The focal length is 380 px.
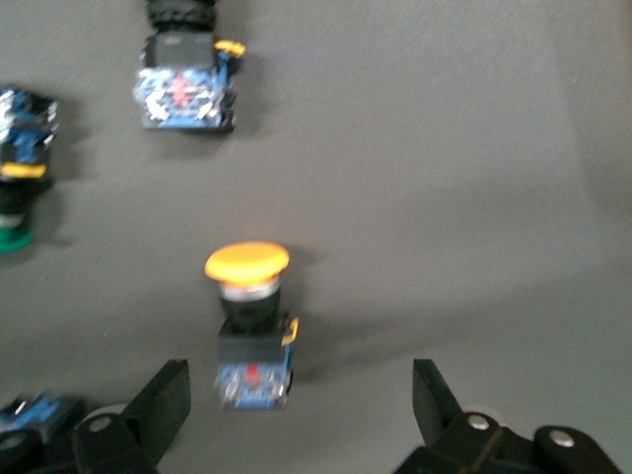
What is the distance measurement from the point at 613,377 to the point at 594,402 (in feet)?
0.060

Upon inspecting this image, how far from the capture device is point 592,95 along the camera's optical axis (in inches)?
7.30

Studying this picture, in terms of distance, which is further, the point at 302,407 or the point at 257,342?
the point at 302,407

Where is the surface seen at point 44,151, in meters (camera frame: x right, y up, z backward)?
(-0.135, 0.043, -0.186)

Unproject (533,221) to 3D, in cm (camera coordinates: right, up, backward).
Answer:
(11.3, 0.9, -19.9)

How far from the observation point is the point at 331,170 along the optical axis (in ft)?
0.639

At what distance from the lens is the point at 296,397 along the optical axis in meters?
0.224

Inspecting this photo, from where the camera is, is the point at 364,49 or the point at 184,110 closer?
the point at 184,110

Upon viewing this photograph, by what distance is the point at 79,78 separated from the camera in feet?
0.611

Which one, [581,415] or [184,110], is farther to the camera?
[581,415]

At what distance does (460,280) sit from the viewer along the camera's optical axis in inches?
8.14

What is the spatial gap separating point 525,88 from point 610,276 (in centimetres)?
11.2

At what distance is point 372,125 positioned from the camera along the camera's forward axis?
19.0cm

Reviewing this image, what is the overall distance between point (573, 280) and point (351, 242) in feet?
0.405

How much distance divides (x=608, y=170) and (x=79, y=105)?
0.269 m

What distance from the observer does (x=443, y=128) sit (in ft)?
0.622

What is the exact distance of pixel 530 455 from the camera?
0.097 meters

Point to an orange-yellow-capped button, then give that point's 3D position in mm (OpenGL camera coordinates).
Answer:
[251,326], at (-32, -42, -182)
